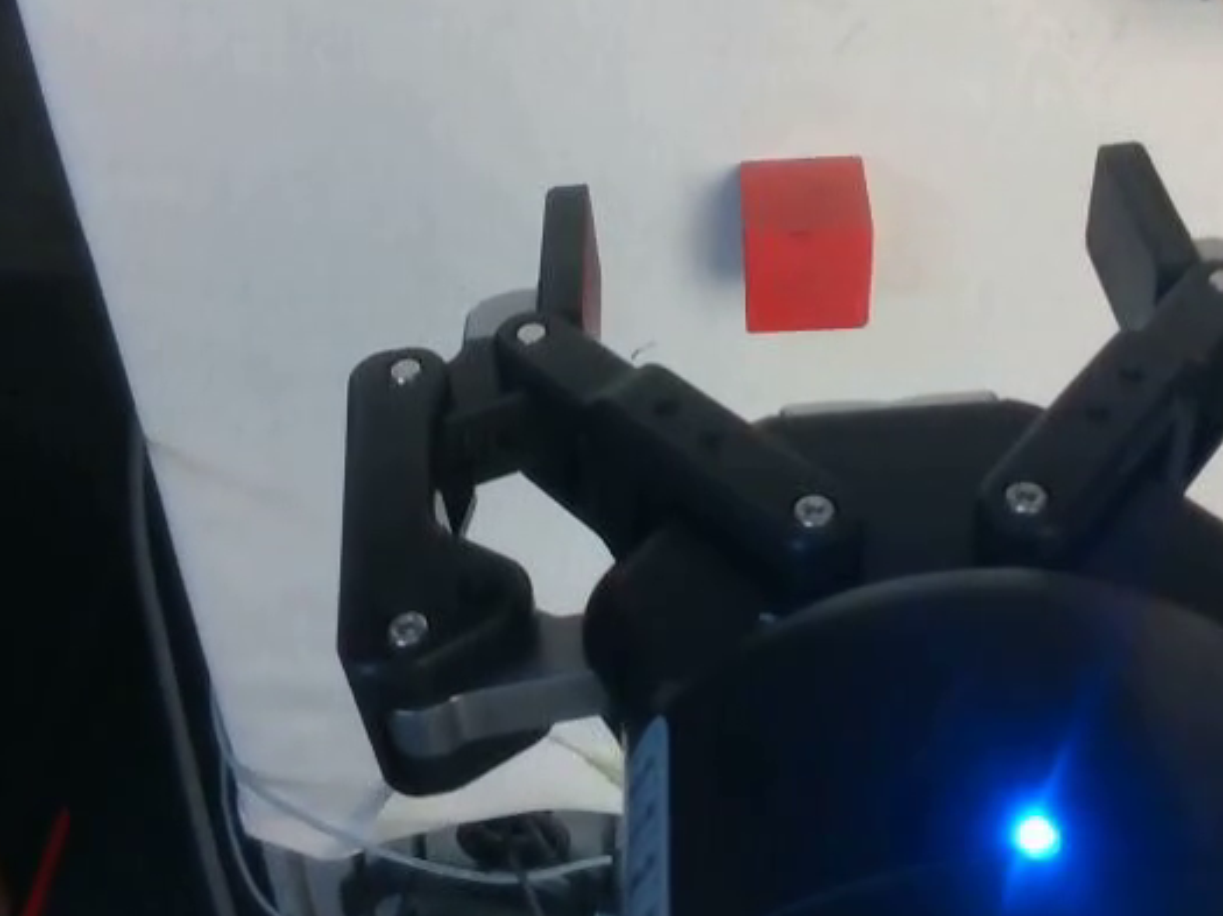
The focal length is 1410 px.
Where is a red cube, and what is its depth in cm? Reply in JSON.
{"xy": [809, 217], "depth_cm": 53.9}
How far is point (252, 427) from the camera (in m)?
0.671
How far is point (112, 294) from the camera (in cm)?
62.2
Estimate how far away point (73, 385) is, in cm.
159.6
